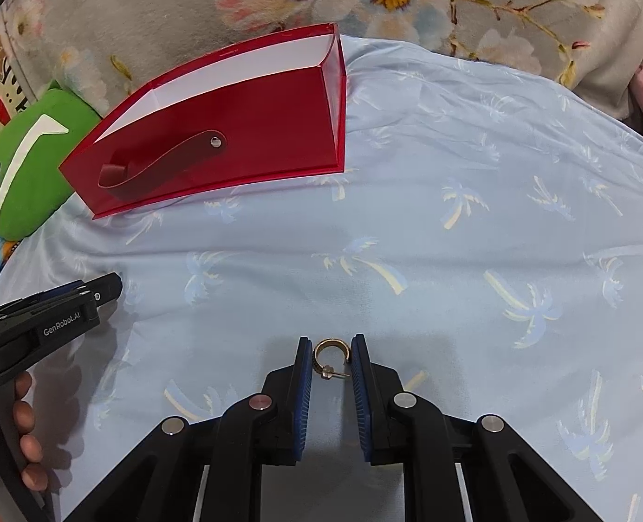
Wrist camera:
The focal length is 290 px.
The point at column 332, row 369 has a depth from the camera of 4.8in.
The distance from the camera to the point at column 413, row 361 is 4.6in.
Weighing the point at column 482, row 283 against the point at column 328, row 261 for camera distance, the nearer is the point at column 482, row 283.
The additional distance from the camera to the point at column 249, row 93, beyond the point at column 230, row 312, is 1.1in.
